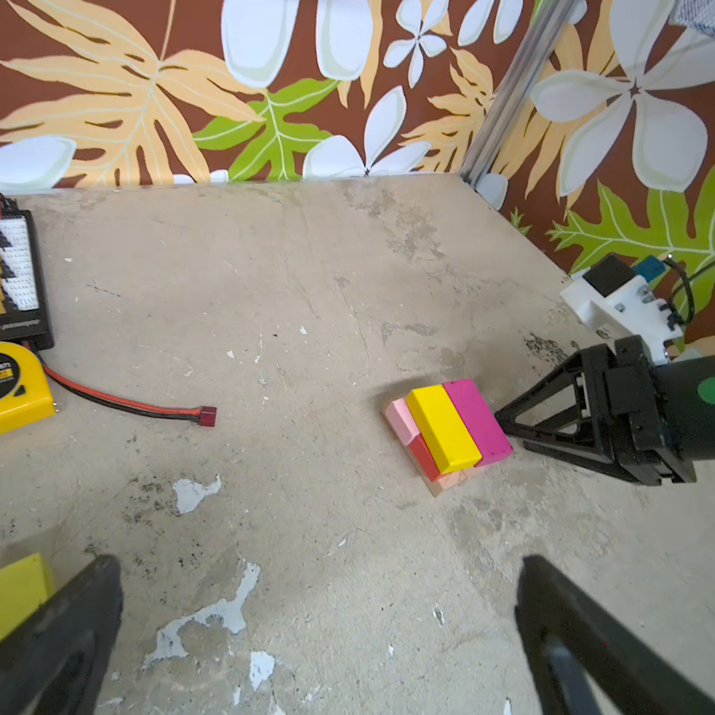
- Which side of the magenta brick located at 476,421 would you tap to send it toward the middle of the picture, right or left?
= right
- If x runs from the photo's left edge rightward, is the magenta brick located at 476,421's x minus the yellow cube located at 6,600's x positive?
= yes
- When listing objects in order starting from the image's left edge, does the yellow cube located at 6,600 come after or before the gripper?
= before
